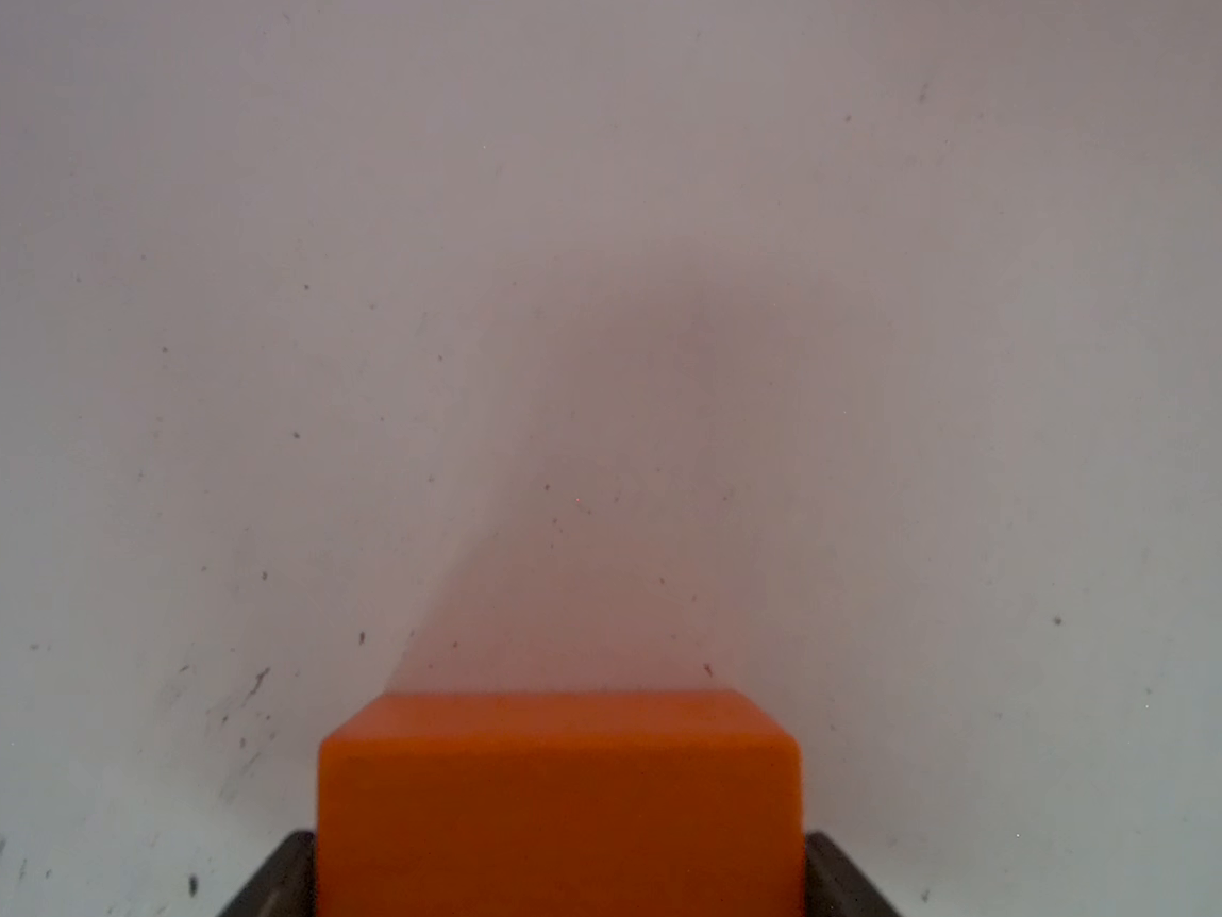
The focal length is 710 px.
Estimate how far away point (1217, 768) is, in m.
0.12
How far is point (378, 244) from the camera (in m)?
0.12
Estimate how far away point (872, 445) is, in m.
0.12
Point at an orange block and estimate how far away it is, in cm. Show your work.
Location: (556, 843)
Edge pixels: (317, 850), (803, 846)
Size in pixels = √((803 − 317)² + (850 − 846)²) = 486 px
True size ≈ 5.8 cm
Depth = focal length × true size / size in pixels = 710 × 5.8 / 486 = 8.5 cm
